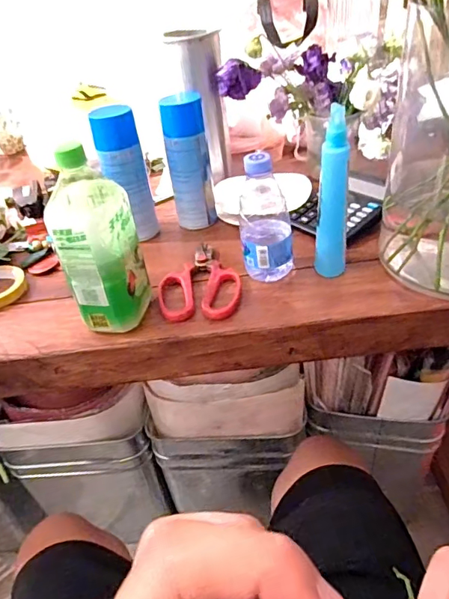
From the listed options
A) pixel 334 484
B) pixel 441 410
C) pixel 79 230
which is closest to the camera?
pixel 79 230

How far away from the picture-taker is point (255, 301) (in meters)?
0.589

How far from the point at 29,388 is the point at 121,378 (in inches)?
4.56

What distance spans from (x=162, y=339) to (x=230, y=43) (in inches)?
31.96

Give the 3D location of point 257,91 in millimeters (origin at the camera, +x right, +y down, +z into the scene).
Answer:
(78, -487, 1083)

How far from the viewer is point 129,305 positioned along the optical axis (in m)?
0.542

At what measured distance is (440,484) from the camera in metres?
1.109

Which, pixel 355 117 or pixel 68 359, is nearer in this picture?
pixel 68 359

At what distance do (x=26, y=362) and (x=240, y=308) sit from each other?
26.7cm

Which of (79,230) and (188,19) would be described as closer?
(79,230)

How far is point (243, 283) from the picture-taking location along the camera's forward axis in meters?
0.617

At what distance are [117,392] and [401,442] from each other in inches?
21.57

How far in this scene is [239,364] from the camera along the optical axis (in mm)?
584

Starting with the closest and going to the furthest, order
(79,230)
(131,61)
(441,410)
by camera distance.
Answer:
(79,230), (441,410), (131,61)

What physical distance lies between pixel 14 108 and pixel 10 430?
74.7 cm

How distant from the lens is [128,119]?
2.131ft

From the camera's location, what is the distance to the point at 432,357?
2.421ft

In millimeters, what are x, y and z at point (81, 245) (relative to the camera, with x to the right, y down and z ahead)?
(-150, -56, 483)

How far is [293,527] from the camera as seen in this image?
61.2 cm

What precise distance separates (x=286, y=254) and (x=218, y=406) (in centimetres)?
31.3

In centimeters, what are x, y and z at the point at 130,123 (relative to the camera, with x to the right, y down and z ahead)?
(-13.3, -24.8, 65.3)

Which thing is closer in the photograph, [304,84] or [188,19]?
[304,84]

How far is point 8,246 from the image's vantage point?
758mm
